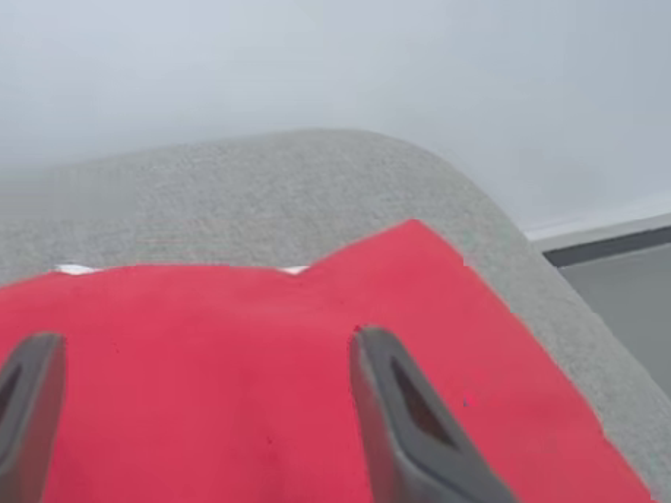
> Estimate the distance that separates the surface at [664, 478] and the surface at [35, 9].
Close to 0.389 m.
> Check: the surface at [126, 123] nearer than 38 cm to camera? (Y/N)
N
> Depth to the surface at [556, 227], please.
Roughly 0.753 m from the viewpoint.
